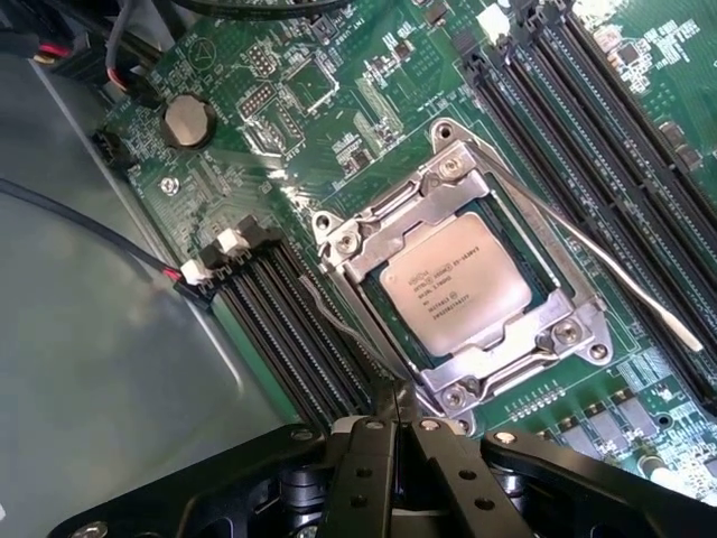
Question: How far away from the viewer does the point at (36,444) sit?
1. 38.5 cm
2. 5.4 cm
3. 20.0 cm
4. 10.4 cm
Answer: 4.

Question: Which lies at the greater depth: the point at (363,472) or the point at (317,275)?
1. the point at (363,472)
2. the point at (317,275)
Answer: 2.

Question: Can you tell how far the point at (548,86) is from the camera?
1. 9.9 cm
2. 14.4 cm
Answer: 2.

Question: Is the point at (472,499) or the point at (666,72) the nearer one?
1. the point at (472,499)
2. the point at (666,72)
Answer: 1.

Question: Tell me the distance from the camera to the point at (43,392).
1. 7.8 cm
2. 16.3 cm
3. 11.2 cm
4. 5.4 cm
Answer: 3.

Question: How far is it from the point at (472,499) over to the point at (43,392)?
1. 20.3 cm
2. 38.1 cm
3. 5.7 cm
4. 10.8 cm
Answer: 4.

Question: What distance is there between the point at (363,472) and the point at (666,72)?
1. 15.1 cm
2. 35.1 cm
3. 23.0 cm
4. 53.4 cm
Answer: 1.

